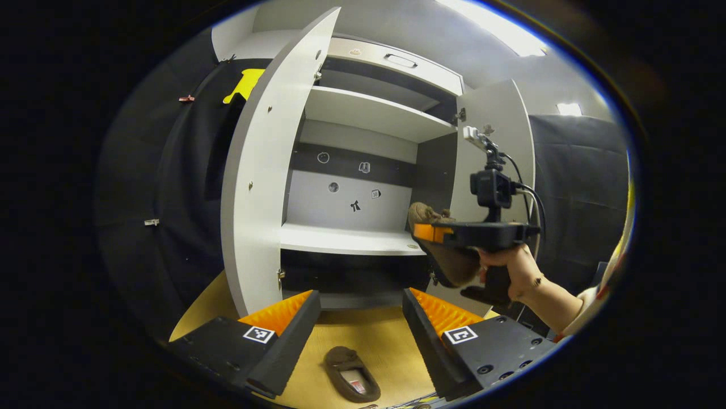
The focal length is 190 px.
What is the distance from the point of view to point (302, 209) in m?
0.663

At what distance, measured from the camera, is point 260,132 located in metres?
0.154

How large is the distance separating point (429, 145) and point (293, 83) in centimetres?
60.2

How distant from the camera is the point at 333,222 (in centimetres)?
69.7

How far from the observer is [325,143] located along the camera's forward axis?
65.4cm

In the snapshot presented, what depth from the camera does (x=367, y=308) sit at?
0.437m

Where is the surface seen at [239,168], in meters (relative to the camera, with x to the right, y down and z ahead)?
(-0.105, -0.038, 0.125)

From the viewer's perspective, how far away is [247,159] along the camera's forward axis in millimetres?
139

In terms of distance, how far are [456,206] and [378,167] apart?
361 mm

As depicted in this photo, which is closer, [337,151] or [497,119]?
[497,119]

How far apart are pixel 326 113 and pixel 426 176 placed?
46.4 centimetres

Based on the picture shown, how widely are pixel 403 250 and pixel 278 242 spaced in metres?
0.318

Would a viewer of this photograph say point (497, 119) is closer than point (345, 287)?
Yes

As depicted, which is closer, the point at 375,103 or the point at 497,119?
the point at 497,119

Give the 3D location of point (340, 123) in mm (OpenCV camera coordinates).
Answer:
(-88, -383, 648)

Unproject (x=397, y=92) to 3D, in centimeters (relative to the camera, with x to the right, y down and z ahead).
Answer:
(14.2, -53.4, 59.1)

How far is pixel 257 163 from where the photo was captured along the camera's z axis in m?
0.172

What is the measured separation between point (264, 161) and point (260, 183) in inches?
1.25

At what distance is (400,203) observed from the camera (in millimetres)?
750

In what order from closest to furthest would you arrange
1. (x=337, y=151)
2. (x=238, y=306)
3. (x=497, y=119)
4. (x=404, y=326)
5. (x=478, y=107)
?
1. (x=238, y=306)
2. (x=497, y=119)
3. (x=478, y=107)
4. (x=404, y=326)
5. (x=337, y=151)

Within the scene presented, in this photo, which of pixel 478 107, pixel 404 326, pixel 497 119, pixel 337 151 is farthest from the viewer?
pixel 337 151

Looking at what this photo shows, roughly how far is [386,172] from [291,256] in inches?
20.99

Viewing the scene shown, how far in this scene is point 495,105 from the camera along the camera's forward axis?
327mm
